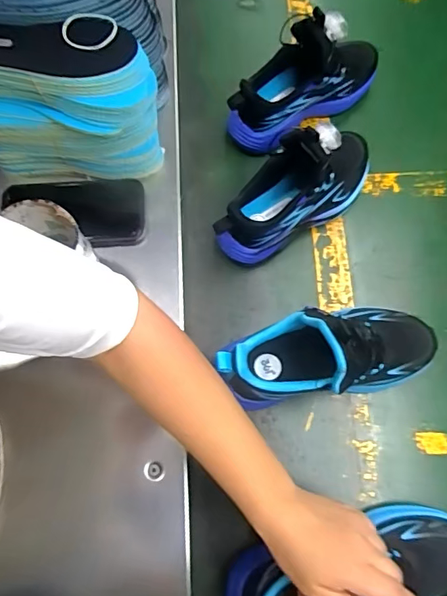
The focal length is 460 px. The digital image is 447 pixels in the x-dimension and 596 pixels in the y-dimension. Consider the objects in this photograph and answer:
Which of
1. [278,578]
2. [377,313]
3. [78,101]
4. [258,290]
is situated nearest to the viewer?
[278,578]

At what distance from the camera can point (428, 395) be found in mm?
506

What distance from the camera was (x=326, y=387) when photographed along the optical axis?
40.8 centimetres

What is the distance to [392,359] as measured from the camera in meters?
0.467

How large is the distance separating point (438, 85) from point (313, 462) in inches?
20.28

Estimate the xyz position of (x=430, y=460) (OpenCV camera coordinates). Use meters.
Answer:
(0.215, 0.169, 0.488)

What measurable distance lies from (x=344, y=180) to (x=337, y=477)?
0.323 meters

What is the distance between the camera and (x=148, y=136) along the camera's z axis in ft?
1.694

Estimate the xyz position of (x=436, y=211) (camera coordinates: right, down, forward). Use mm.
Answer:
(258, -104, 572)

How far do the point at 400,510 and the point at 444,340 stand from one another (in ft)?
0.628

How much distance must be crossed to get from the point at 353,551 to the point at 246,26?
2.100 ft

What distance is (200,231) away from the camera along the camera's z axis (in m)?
0.564

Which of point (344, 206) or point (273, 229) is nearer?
point (273, 229)

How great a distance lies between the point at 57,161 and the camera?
0.534 metres

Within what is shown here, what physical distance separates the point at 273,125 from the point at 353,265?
0.190m

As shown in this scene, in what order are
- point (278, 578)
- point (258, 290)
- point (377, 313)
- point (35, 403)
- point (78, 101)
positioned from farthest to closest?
point (35, 403) → point (258, 290) → point (377, 313) → point (78, 101) → point (278, 578)

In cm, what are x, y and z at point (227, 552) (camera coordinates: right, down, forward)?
(0.3, 25.4, 46.2)

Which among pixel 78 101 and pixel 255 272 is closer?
pixel 78 101

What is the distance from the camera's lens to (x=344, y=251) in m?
0.560

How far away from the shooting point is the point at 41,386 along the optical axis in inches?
24.48

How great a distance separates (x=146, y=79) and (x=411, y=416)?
0.448 m

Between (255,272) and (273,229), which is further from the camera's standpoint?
(255,272)

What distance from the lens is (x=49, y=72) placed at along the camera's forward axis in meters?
0.428
